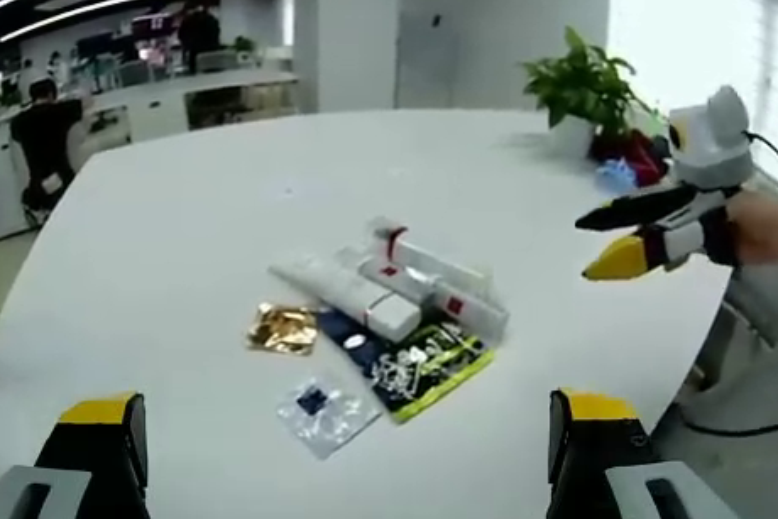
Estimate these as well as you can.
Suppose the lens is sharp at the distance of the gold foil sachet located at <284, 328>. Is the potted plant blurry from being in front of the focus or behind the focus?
behind the focus

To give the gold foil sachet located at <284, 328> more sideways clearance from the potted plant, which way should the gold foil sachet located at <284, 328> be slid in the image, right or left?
left

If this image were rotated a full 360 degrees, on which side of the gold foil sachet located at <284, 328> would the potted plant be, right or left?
right

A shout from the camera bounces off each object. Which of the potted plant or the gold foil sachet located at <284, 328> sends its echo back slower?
the potted plant

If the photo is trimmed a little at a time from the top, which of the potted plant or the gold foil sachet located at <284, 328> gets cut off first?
the potted plant

